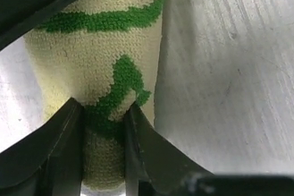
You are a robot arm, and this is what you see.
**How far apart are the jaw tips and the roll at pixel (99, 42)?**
roughly 3.4 cm

